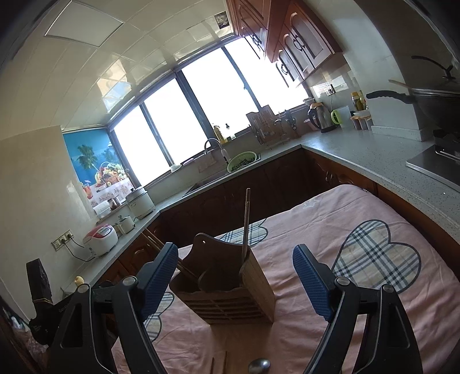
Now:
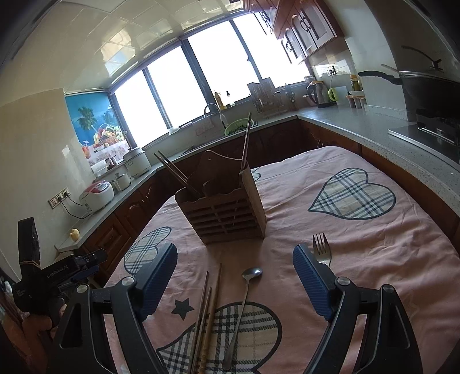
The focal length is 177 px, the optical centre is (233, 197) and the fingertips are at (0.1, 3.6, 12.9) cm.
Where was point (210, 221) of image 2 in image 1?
[211, 310]
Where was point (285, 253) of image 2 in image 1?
[296, 345]
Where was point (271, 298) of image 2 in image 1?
out of view
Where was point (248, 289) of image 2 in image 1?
out of view
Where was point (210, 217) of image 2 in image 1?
[211, 307]
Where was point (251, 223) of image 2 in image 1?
[256, 314]
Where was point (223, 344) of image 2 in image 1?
out of view
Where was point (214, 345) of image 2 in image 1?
out of view
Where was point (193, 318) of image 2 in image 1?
out of view
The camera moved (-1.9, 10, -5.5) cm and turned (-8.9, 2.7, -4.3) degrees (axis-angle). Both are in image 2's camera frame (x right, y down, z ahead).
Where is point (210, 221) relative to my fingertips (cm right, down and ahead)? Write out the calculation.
Match in image 1: (211, 310)
Lens distortion: too large to triangulate
Depth: about 33.7 cm
Right of the camera = (x - centre x) * depth / focal length = (210 - 233) * 33.7 / 177 = -4.4 cm
Down from the camera = (y - centre y) * depth / focal length = (221 - 197) * 33.7 / 177 = 4.6 cm
From the fingertips = (right, down, depth) - fingertips = (-4.4, 4.6, 33.7) - (0.1, 3.6, 12.9) = (-4.5, 1.0, 20.8) cm
Would closing now pinch that exact spot? no
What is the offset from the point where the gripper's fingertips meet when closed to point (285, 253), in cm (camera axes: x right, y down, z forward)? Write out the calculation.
Match in image 1: (296, 345)
Lens distortion: too large to triangulate
Depth: about 27.0 cm
Right of the camera: about 8.5 cm
Down from the camera: about 9.2 cm
From the fingertips = (right, down, depth) - fingertips = (8.5, 9.2, 27.0) - (0.1, 3.6, 12.9) = (8.4, 5.6, 14.1) cm
Would closing now pinch that exact spot? no
